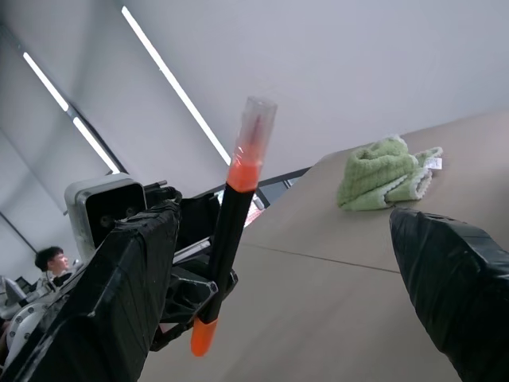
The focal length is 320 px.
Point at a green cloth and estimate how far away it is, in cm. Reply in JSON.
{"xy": [384, 175], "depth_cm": 44.6}
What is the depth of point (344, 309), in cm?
34.0
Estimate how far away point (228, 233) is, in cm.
15.0
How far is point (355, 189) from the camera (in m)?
0.472
